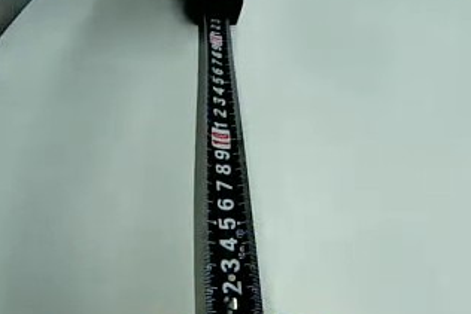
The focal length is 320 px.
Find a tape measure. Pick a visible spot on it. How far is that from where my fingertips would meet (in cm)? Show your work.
Where the fingertips would meet: pixel (250, 311), depth ≈ 12.5 cm
Tape measure: pixel (230, 264), depth ≈ 13.2 cm
Forward = object depth - fingertip depth = 13.2 - 12.5 = 0.7 cm
Right of the fingertips ≈ -0.9 cm
Down from the fingertips ≈ -2.0 cm
Straight-line distance = √(forward² + right² + down²) = √(0.7² + (-0.9)² + (-2.0)²) = 2.3 cm
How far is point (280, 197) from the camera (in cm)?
16.6
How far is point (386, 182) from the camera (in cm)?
17.7
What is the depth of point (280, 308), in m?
0.133
